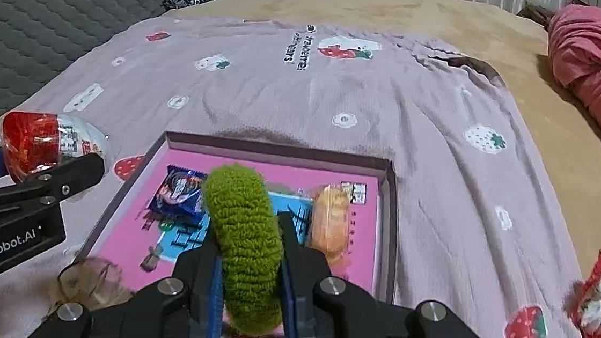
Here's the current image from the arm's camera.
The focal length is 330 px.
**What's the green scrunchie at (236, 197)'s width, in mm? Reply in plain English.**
To grasp the green scrunchie at (236, 197), the gripper must open about 17 millimetres.

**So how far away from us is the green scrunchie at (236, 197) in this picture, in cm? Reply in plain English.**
The green scrunchie at (236, 197) lies at roughly 9.7 centimetres from the camera.

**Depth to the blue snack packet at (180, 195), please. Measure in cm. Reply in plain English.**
The blue snack packet at (180, 195) sits 35.8 centimetres from the camera.

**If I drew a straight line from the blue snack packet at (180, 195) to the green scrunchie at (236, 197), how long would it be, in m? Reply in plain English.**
The distance from the blue snack packet at (180, 195) to the green scrunchie at (236, 197) is 0.276 metres.

